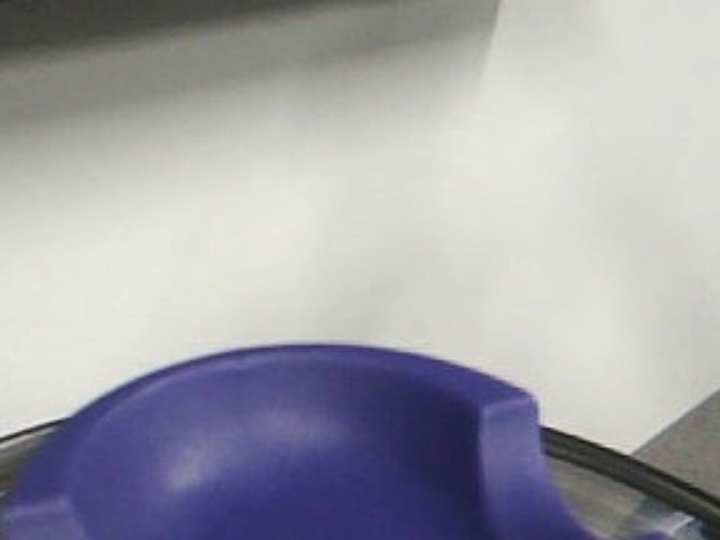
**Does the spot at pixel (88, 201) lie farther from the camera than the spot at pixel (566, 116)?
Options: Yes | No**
No

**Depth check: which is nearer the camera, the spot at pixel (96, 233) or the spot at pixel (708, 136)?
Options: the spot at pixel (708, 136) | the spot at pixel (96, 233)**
the spot at pixel (96, 233)

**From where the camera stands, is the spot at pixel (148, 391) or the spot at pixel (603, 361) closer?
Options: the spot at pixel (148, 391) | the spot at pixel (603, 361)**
the spot at pixel (148, 391)

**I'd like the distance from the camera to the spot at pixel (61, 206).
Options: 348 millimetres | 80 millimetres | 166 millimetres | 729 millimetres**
348 millimetres

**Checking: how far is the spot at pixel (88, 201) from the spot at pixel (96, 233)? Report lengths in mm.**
10 millimetres.

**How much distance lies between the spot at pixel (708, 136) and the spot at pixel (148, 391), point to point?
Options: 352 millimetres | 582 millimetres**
582 millimetres

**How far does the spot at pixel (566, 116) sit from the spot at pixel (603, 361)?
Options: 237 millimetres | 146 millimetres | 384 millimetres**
146 millimetres

